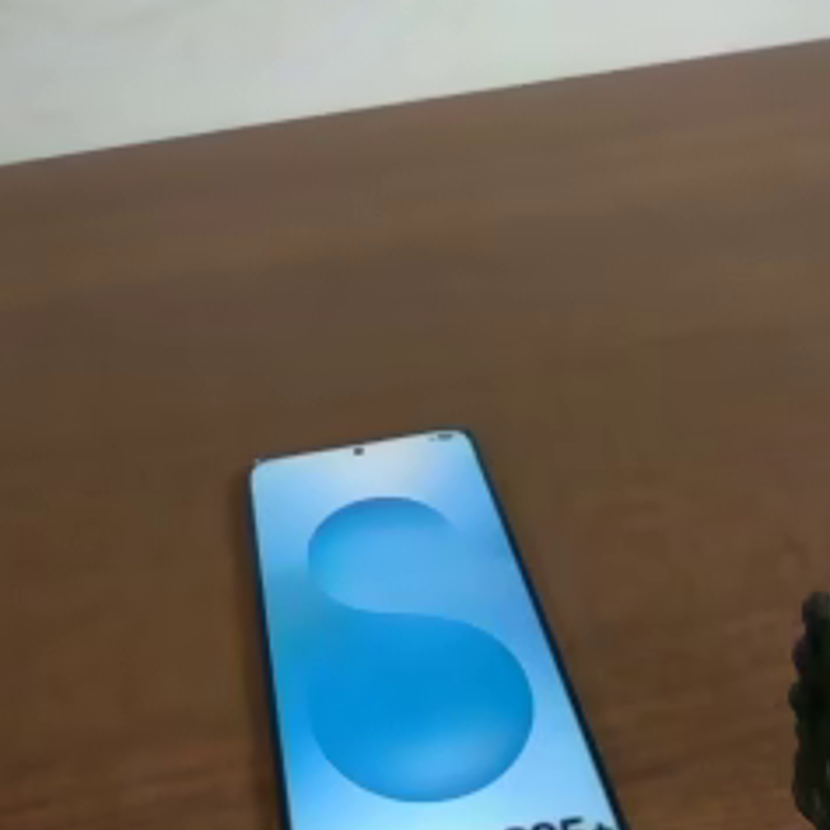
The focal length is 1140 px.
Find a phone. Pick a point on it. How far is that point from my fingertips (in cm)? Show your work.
Where the fingertips would meet: pixel (260, 674), depth ≈ 9.5 cm
Phone: pixel (446, 789), depth ≈ 26.8 cm
Forward = object depth − fingertip depth = 26.8 − 9.5 = 17.3 cm
Right of the fingertips ≈ 4.2 cm
Down from the fingertips ≈ 8.9 cm
Total distance = √(forward² + right² + down²) = √(17.3² + 4.2² + 8.9²) = 19.9 cm
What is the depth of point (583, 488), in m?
0.36
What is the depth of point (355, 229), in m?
0.52
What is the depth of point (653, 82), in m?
0.62
